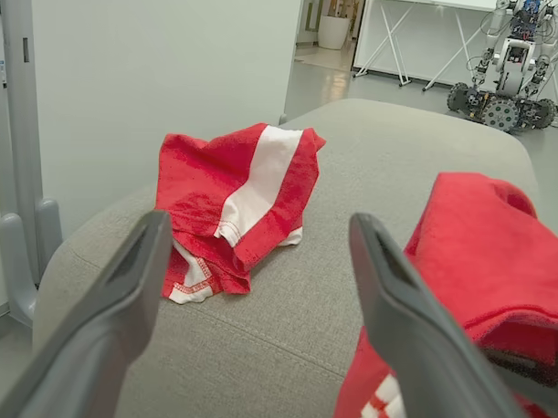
The spot at pixel column 254, row 341 and the spot at pixel column 277, row 170 differ in depth, and the closer of them is the spot at pixel column 254, row 341.
The distance from the camera to the spot at pixel column 81, row 69 is 70.8 centimeters.
Comparing the spot at pixel column 548, row 266 and the spot at pixel column 229, row 47, the more distant object is the spot at pixel column 229, row 47.
